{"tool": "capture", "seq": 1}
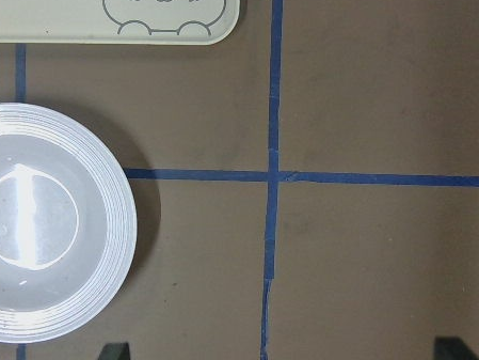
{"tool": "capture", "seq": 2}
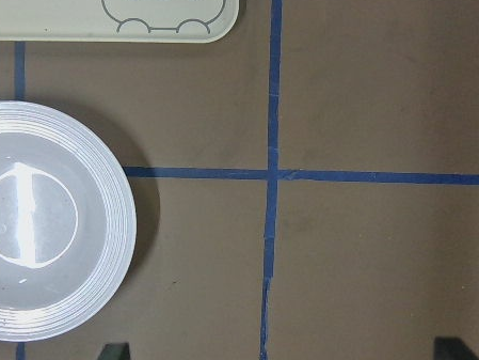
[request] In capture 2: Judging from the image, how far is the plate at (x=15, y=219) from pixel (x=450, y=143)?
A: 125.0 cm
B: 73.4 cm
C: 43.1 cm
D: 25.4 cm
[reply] C
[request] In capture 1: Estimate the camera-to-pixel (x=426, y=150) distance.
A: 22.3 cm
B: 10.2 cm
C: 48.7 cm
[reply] C
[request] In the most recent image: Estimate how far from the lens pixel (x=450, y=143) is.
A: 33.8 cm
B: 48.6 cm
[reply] B
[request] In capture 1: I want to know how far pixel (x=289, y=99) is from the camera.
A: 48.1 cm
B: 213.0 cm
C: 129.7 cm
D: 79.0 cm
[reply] A
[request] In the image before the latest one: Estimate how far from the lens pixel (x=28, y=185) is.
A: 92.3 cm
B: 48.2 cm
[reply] B
